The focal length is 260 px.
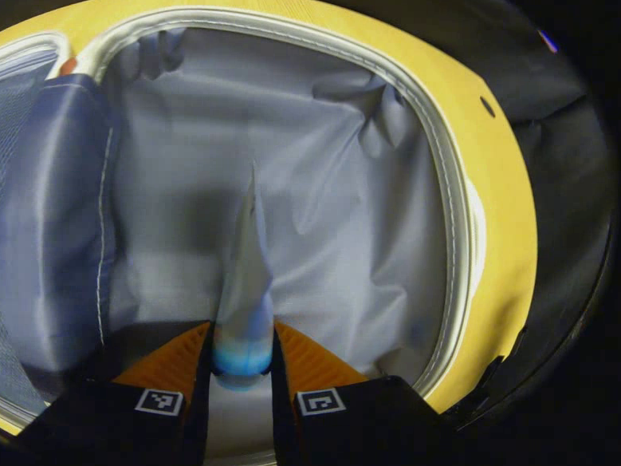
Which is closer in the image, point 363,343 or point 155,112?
point 155,112

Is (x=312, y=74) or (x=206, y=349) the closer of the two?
(x=206, y=349)

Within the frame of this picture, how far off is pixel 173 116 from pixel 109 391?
0.505 ft

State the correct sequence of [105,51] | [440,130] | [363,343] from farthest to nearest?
[363,343]
[440,130]
[105,51]

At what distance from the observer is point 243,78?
0.422 feet

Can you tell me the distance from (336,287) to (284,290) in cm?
3.5

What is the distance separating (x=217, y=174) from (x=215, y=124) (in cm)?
3.6

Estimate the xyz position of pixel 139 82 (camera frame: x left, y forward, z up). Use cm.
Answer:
(8.6, 8.9, 9.3)

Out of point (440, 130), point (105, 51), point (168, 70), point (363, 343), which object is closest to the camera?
point (105, 51)

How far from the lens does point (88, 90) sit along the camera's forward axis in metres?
0.054

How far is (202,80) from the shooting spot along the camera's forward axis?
118mm

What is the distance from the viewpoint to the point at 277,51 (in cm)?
11.2

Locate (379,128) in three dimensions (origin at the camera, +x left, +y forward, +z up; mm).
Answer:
(-54, 164, 82)

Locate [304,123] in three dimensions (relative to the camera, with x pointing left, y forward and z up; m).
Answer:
(0.000, 0.155, 0.082)

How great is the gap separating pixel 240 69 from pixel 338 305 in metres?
0.183

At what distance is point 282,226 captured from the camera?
5.83 inches

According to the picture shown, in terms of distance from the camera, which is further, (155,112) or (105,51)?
(155,112)

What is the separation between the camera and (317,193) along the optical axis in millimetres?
158

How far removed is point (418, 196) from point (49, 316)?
7.73 inches

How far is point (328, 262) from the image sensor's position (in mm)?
160

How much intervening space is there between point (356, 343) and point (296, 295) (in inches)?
2.74

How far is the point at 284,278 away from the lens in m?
0.148

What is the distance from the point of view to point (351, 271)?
16.8cm
